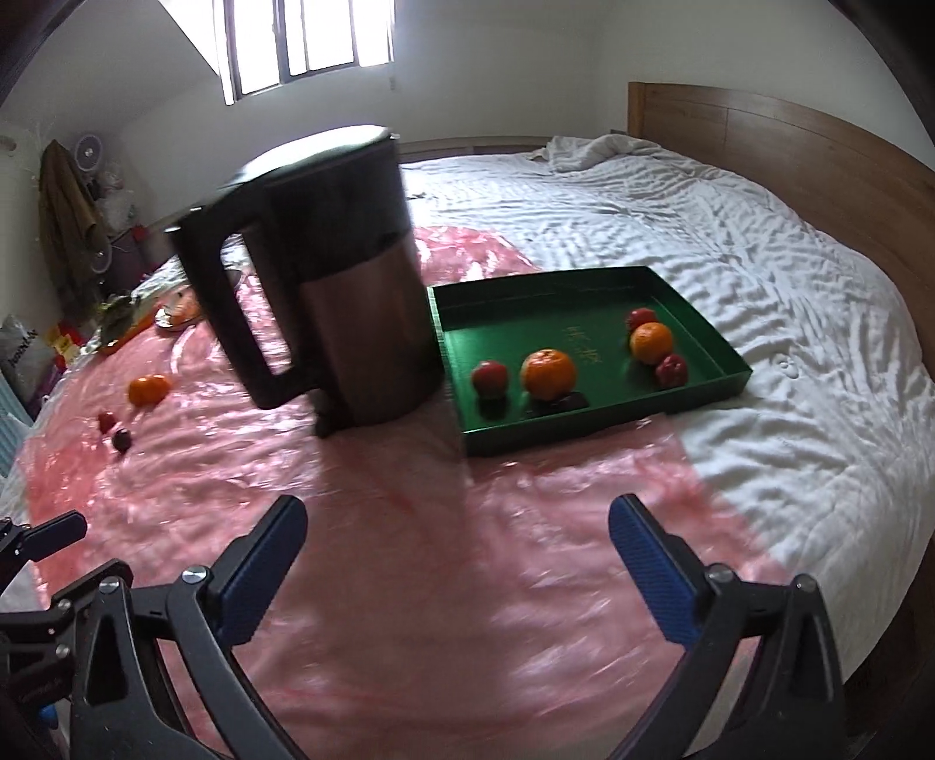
Prompt: Not the length, the width: how wide is the dark fruit at (488, 378)? Answer in cm. Just the number.
Response: 3.2

Prompt: ok so the pink plastic sheet at (459, 608) and the dark fruit at (488, 378), which one is further away from the camera in this shot
Response: dark fruit

Prompt: What's the camera's distance to the green tray? Answer in cm. Just the number.
Response: 40.4

